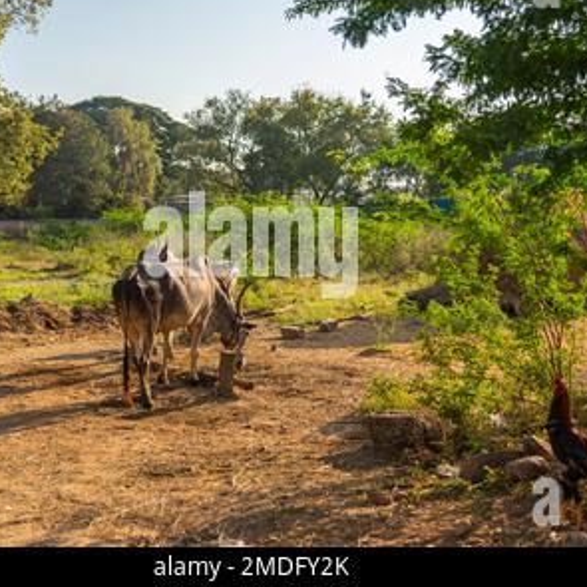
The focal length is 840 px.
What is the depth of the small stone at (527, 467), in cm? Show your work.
Opposite edges: (505, 474), (549, 463)
Physical size ≈ 29.9 cm
Size in pixels = √((549 - 505)² + (474 - 463)²) = 45 px
Depth = focal length × physical size / size in pixels = 840 × 29.9 / 45 = 558.1 cm
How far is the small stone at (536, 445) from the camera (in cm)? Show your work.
Opposite edges: (521, 443), (552, 452)
Physical size ≈ 22.7 cm
Size in pixels = √((552 - 521)² + (452 - 443)²) = 32 px
Depth = focal length × physical size / size in pixels = 840 × 22.7 / 32 = 595.9 cm
